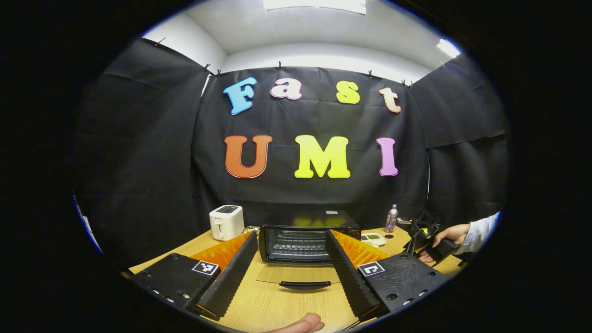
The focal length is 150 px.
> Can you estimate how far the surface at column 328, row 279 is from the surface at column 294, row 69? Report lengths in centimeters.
132.2cm
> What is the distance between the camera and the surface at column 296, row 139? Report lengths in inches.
32.2in
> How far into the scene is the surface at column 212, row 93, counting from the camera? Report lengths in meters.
0.812m
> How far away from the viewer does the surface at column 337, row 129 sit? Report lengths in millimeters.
832mm
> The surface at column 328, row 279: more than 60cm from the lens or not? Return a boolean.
False
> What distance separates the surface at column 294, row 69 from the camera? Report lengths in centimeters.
84.9cm
